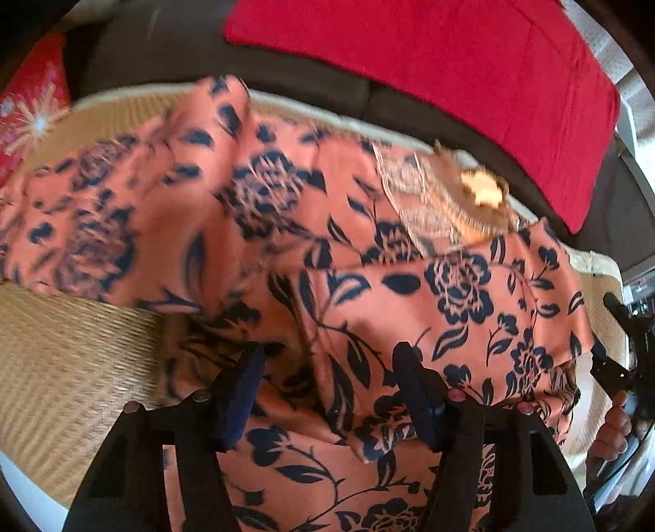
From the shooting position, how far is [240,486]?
10.4 centimetres

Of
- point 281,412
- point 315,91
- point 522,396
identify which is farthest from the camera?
point 315,91

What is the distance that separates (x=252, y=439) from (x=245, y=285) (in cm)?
9.0

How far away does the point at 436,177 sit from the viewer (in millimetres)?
235

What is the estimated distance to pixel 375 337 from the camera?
0.474ft

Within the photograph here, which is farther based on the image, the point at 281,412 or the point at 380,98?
the point at 380,98

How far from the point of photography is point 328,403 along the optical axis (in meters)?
0.125

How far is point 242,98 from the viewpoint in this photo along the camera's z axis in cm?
13.7

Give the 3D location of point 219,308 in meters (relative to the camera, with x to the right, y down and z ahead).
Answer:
(-0.058, 0.016, 0.128)

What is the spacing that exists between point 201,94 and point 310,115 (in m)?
0.173

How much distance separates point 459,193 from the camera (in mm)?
234

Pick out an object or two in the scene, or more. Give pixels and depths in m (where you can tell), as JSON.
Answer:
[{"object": "garment", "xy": [311, 254], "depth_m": 0.162}, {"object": "lace collar", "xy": [414, 205]}, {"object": "woven straw mat", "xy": [62, 368]}]

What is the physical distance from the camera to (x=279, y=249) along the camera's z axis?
15.4 cm

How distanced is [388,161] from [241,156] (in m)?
0.139

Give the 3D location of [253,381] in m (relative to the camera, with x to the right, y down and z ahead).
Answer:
(-0.028, 0.039, 0.089)

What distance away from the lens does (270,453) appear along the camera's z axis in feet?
0.392

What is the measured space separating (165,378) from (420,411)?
123 millimetres

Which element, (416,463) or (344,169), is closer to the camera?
(416,463)
